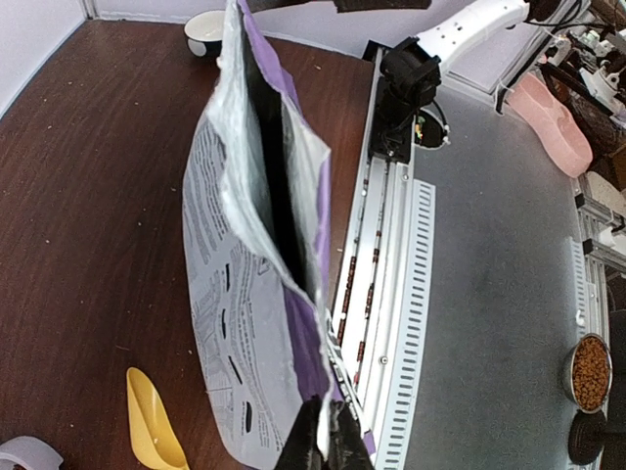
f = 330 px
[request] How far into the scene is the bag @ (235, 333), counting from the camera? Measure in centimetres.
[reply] 16.5 cm or so.
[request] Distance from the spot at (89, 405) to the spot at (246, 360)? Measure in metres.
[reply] My estimate is 0.318 m.
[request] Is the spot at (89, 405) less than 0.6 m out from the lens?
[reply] yes
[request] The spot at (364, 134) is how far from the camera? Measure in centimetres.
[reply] Close to 51.6 cm.
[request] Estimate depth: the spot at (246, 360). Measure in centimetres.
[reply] The spot at (246, 360) sits about 15.5 cm away.
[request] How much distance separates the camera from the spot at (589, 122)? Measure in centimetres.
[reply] About 97.7 cm.
